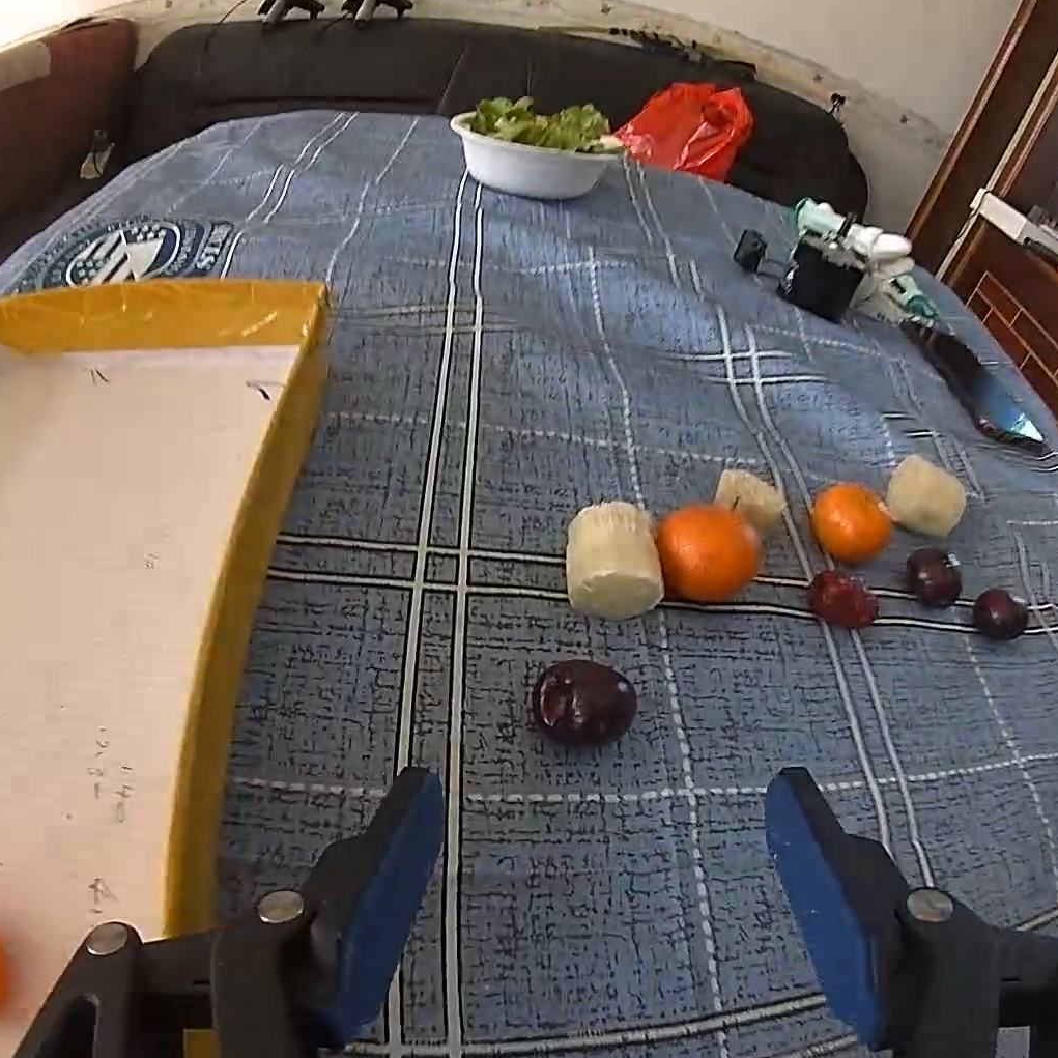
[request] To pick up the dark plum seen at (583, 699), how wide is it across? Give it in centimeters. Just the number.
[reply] 3.0
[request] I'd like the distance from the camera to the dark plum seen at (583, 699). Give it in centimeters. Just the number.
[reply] 17.3
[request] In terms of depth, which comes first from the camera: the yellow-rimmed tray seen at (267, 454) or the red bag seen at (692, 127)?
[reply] yellow-rimmed tray
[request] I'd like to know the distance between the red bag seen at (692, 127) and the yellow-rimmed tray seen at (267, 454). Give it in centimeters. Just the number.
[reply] 105.6
